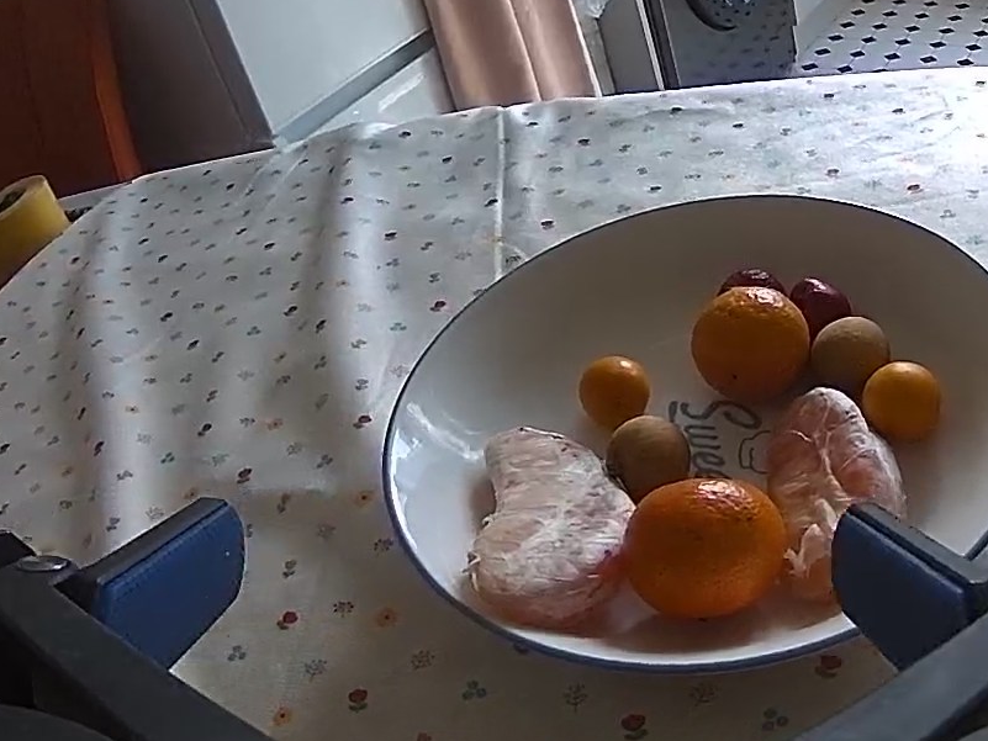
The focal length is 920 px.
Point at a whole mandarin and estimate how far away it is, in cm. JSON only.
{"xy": [707, 548], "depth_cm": 22.3}
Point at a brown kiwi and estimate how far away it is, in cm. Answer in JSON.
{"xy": [649, 455], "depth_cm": 27.6}
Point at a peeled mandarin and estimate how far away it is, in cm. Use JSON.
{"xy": [834, 467], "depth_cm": 24.8}
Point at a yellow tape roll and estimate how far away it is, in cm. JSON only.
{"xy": [16, 227], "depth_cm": 59.9}
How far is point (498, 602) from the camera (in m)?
0.227
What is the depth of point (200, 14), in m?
1.057
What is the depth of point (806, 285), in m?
0.317
